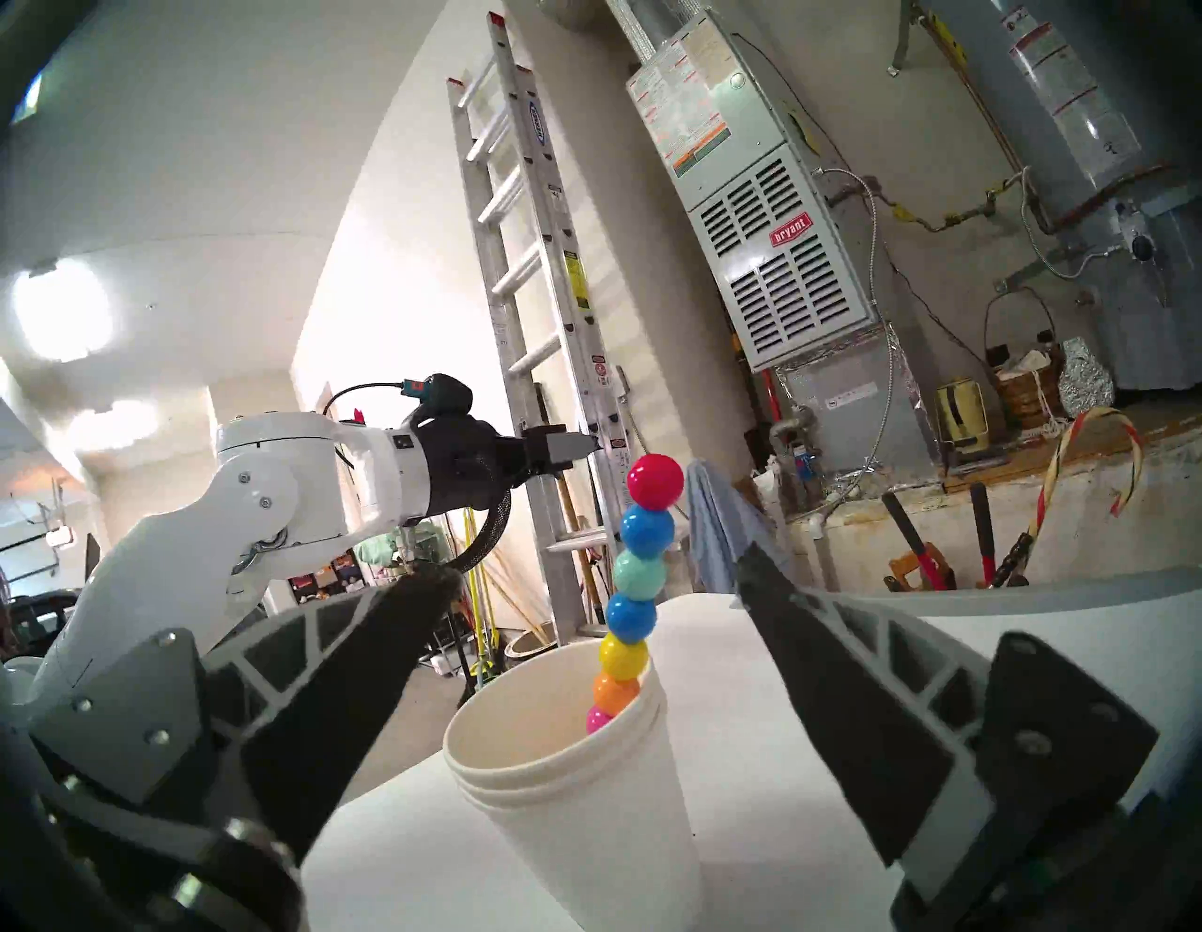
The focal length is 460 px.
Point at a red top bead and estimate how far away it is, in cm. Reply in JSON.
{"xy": [657, 480], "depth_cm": 13.5}
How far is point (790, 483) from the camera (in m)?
1.42
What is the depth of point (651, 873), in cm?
14.3
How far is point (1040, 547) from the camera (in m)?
0.88
